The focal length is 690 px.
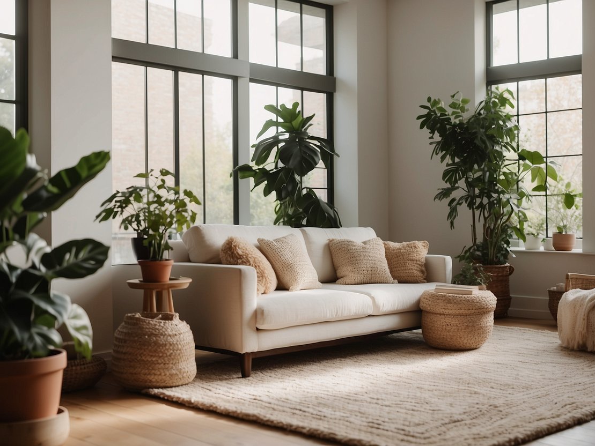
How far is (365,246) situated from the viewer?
5425 mm

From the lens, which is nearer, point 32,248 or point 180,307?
point 32,248

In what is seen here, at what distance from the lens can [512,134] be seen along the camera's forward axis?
20.9 feet

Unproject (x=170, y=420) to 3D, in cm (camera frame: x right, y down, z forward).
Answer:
(-60, 94, 327)

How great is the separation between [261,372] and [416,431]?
152 cm

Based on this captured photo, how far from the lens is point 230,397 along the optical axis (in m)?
3.62

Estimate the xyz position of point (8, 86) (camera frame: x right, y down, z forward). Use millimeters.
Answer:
(-1918, -907, 4594)

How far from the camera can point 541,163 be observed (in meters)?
6.53

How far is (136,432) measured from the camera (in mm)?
3076

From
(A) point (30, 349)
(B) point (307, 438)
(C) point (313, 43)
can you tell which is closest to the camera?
(A) point (30, 349)

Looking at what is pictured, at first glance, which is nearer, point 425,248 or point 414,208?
point 425,248

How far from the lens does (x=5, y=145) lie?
104 inches

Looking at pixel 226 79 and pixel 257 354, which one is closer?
pixel 257 354

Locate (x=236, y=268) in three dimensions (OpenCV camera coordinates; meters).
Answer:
(-0.36, 0.27, 4.12)

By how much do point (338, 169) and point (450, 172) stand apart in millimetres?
1367

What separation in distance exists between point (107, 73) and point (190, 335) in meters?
2.04

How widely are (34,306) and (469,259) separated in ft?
14.9

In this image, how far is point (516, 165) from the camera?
6913 mm

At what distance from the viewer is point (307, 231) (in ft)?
17.8

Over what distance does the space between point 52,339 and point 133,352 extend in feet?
3.93

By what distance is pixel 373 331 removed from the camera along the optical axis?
484cm

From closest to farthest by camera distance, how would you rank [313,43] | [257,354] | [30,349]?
[30,349] < [257,354] < [313,43]

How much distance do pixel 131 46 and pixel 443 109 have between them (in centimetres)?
290
